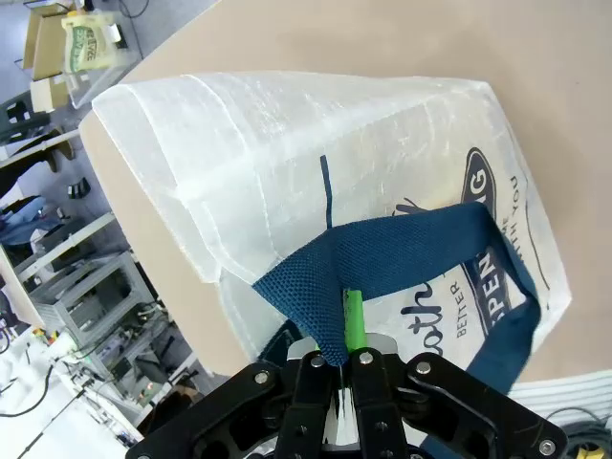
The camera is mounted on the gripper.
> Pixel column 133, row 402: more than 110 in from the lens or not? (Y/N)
N.
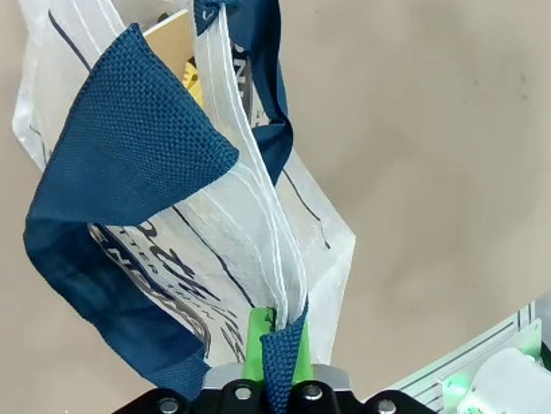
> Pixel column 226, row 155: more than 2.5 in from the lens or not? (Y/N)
Y.
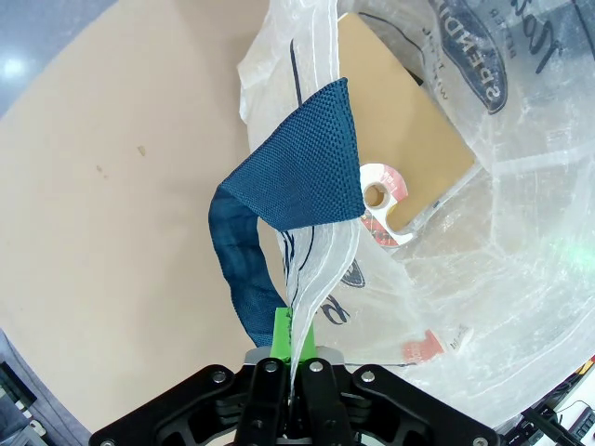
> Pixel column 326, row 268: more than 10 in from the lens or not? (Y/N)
N.
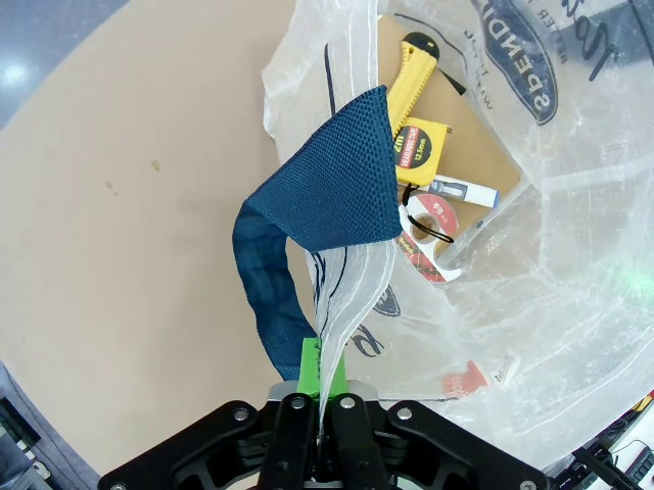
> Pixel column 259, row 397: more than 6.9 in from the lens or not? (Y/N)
Y.
